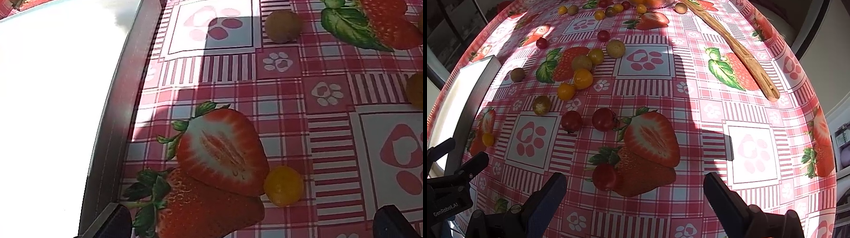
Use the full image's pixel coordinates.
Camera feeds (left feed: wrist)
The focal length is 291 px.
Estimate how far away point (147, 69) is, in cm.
20.1
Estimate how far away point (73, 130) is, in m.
0.174
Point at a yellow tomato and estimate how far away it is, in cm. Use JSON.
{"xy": [283, 186], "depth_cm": 13.3}
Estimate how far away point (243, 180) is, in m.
0.151
